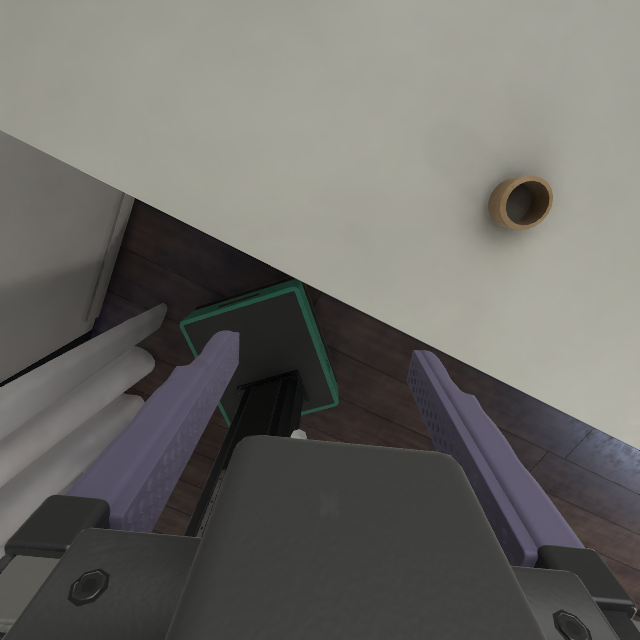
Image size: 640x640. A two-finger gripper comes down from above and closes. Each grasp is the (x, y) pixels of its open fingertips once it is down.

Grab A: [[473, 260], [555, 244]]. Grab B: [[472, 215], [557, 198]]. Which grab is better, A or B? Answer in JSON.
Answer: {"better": "B", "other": "misses"}

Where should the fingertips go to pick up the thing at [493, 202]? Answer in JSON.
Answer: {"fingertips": [[505, 240], [523, 164]]}

